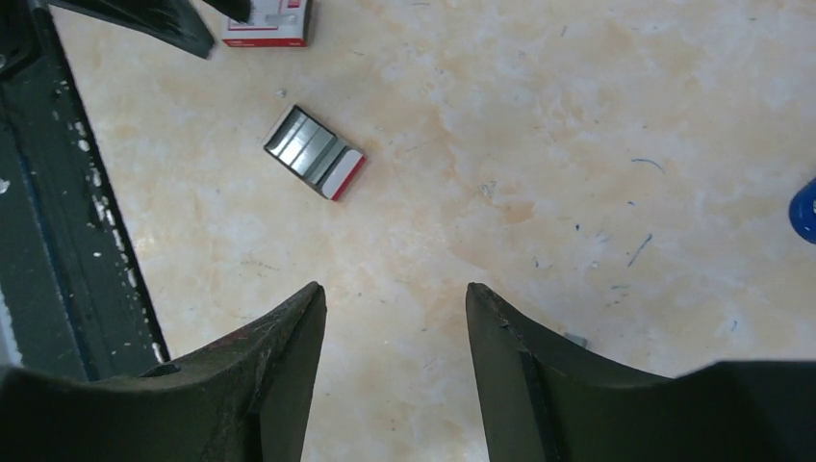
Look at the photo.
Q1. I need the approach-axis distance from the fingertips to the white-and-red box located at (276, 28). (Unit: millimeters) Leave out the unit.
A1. 236

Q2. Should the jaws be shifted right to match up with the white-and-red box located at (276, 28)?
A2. No.

